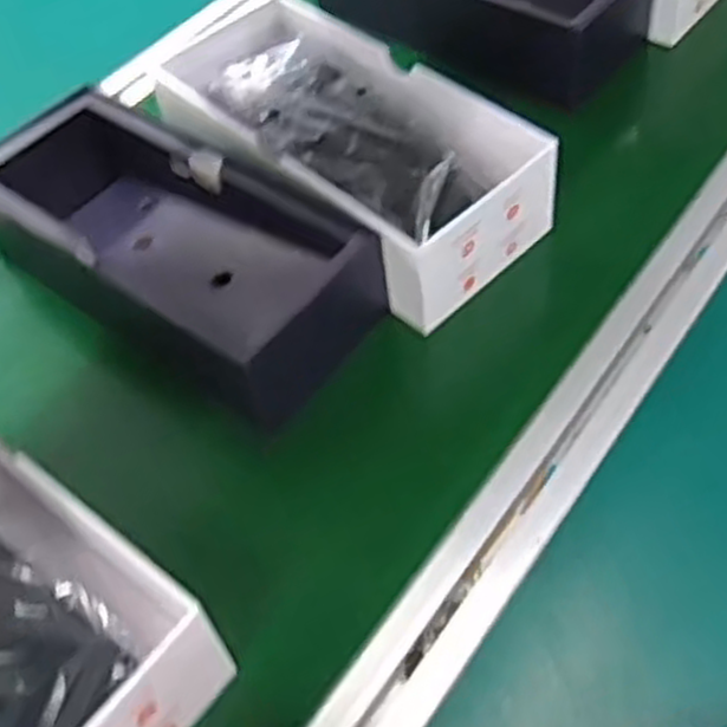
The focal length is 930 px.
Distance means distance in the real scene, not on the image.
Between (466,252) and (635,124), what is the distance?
0.26 metres

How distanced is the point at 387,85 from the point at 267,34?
0.11 metres

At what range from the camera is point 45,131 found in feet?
1.99

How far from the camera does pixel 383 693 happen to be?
0.44 meters

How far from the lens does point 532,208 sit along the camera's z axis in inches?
21.69

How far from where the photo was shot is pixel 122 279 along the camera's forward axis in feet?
1.70

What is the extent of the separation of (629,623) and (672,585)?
0.03 m

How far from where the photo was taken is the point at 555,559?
45.6cm

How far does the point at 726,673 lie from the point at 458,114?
0.35 meters

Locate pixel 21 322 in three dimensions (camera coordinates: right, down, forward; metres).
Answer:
(-0.219, -0.028, 0.603)

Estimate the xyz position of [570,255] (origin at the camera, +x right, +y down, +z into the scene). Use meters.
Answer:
(0.146, -0.077, 0.642)

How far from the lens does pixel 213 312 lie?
53.6 cm

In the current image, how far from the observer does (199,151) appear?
57.6cm

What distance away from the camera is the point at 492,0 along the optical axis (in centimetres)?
63.0

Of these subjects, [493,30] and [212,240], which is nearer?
[212,240]

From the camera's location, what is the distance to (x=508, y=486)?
48.7cm

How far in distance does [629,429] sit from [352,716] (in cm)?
20.0

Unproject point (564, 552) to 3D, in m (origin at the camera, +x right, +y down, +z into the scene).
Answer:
(0.099, 0.091, 0.458)

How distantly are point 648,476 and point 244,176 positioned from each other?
289mm
